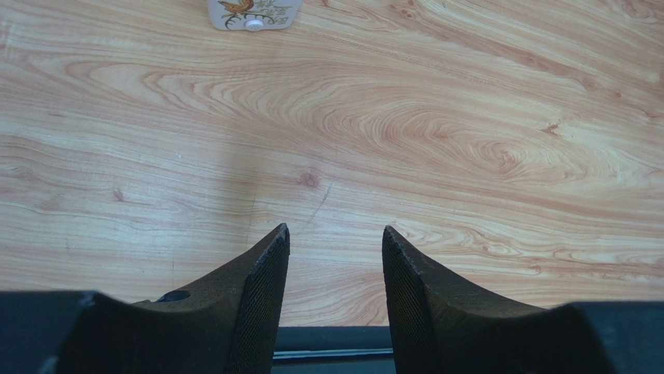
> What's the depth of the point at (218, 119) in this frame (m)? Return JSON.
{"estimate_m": 0.242}
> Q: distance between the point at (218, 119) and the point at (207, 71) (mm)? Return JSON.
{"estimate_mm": 35}
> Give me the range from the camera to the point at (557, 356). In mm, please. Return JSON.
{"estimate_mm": 37}
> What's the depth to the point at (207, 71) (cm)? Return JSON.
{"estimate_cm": 23.8}
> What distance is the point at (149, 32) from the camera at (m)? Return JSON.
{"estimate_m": 0.225}
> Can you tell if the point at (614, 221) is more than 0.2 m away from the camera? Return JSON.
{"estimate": true}
